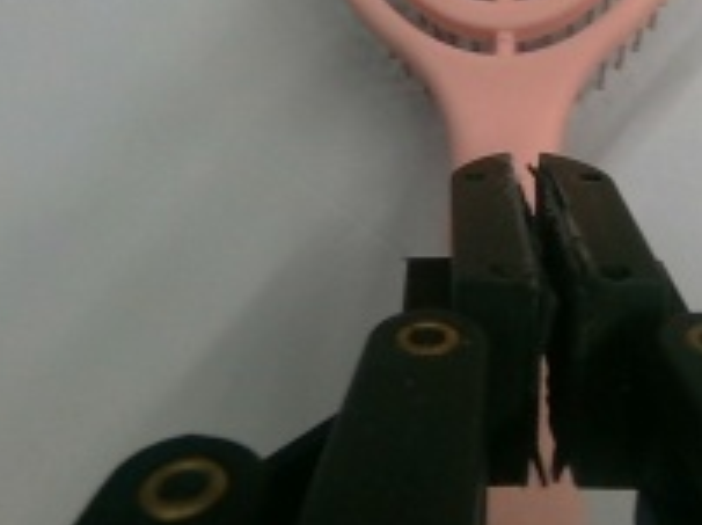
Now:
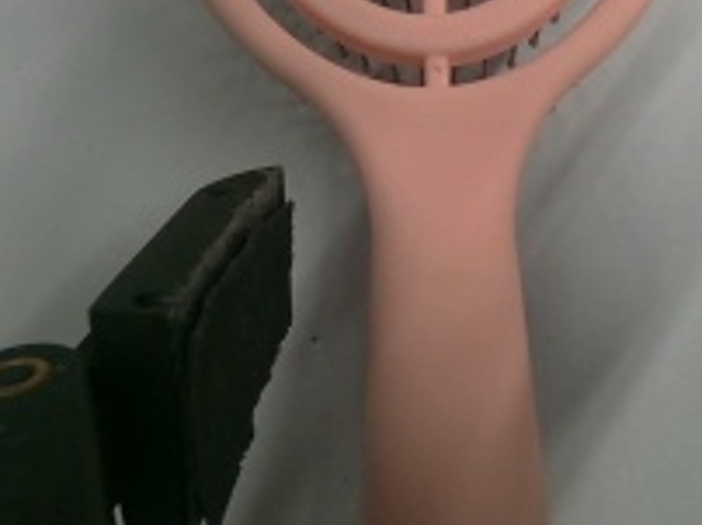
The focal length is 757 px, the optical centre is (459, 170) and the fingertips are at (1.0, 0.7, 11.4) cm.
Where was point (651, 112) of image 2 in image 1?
[687, 96]
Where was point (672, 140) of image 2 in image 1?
out of view
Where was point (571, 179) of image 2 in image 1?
[617, 145]
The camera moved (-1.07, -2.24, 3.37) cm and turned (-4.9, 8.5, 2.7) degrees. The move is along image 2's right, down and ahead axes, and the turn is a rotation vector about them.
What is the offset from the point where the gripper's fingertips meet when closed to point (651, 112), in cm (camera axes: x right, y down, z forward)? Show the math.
Match in image 1: (687, 96)
Lens distortion: small
Without the rotation = (687, 96) rotated by (4.9, -8.5, -2.7) degrees = (566, 25)
Disparity in y = 25 - 112 = -87 px
Pixels from centre = 25 - 170 = -145 px
Depth = (focal length * move down - pixels from centre * move ahead) / disparity = (757 * (-2.24) - (-145) * 3.37) / (-87) = (-1695.68 - (-488.65)) / (-87) = -1207.03 / (-87) = 13.9 cm
Right of the camera = (x - centre x) * depth / focal length = (651 - 459) * 13.9 / 757 = 3.5 cm
Down from the camera = (y - centre y) * depth / focal length = (112 - 170) * 13.9 / 757 = -1.1 cm
Offset = (right, down, depth) - fingertips = (3.5, -1.1, 13.9) - (1.0, 0.7, 11.4) = (2.5, -1.8, 2.5) cm
Would the fingertips close on that exact spot? no
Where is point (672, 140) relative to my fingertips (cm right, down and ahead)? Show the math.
Match in image 1: out of view, so can't triangulate
Estimated depth: about 13.6 cm
Right of the camera = (x - centre x) * depth / focal length = (672 - 459) * 13.6 / 757 = 3.8 cm
Down from the camera = (y - centre y) * depth / focal length = (140 - 170) * 13.6 / 757 = -0.5 cm
Offset = (right, down, depth) - fingertips = (3.8, -0.5, 13.6) - (1.0, 0.7, 11.4) = (2.8, -1.2, 2.2) cm
Would the fingertips close on that exact spot? no
